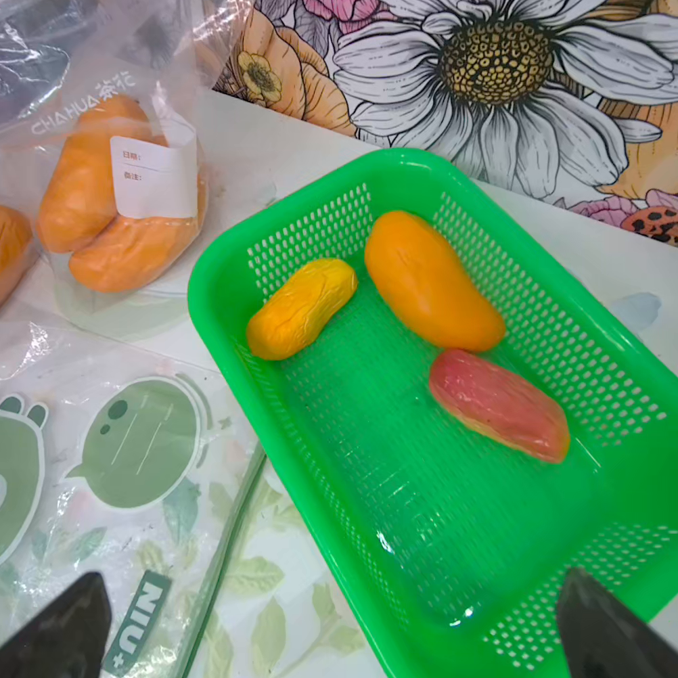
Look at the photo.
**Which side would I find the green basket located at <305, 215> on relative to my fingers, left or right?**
Left

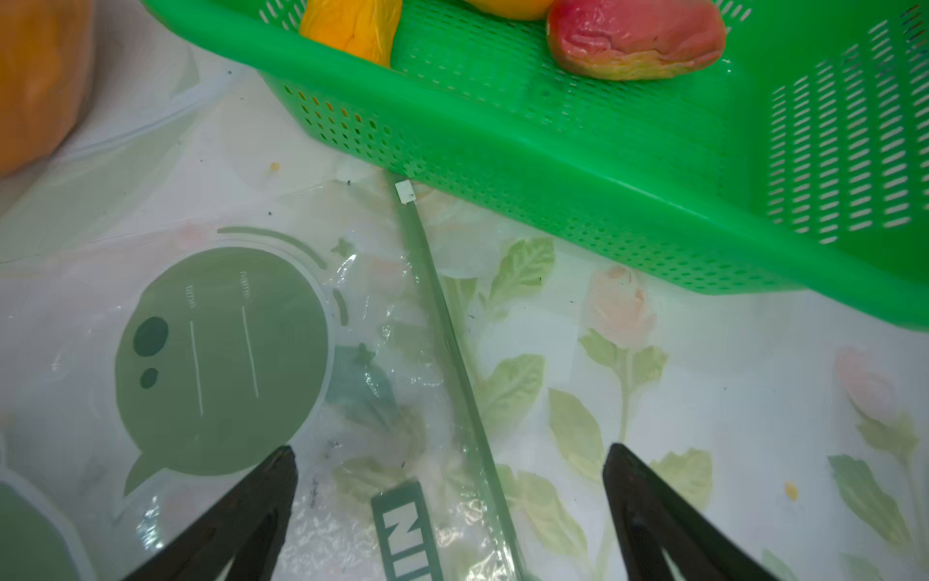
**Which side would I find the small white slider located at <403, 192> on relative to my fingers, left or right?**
Left

